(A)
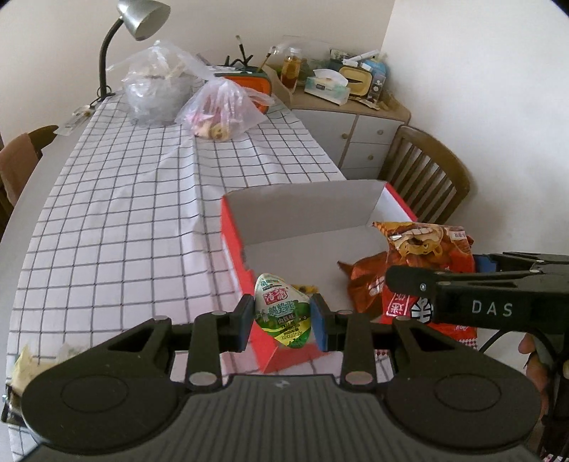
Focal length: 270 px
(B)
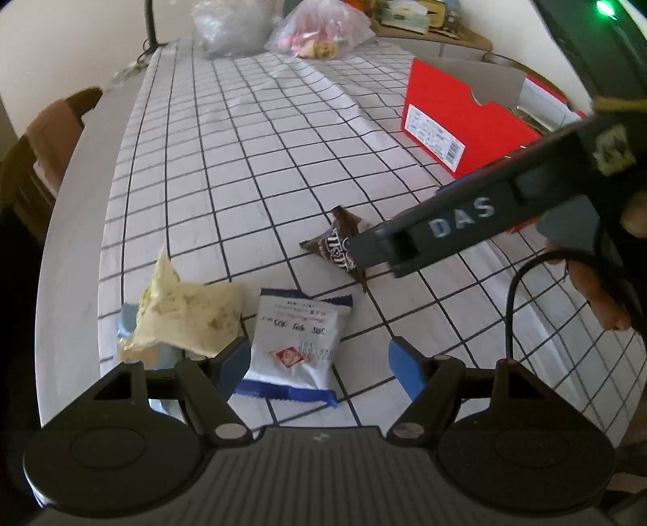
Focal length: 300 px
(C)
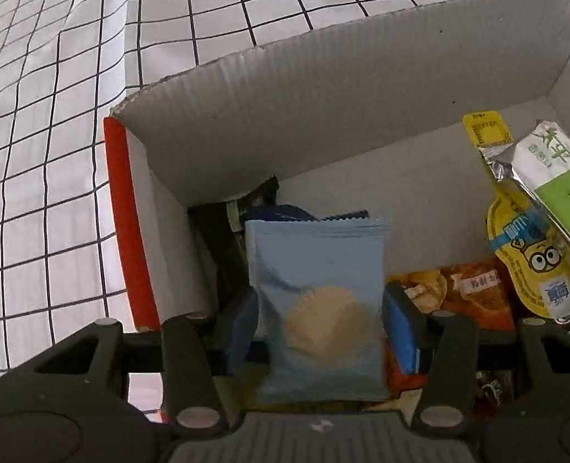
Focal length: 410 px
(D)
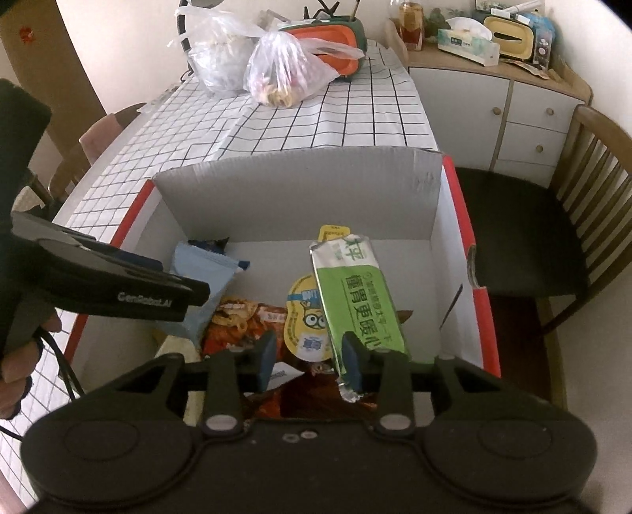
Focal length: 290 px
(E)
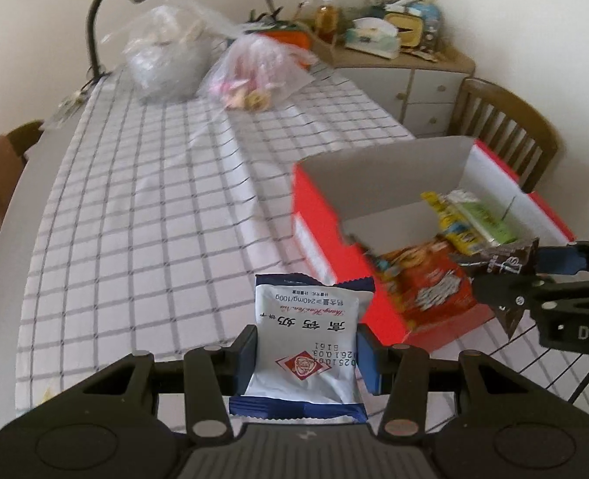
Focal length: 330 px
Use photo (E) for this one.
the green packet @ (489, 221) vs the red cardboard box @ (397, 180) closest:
green packet
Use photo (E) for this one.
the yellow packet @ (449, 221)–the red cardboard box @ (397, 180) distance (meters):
0.087
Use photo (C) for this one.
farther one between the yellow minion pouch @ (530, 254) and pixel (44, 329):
pixel (44, 329)
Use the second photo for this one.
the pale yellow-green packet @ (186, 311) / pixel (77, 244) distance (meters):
0.202
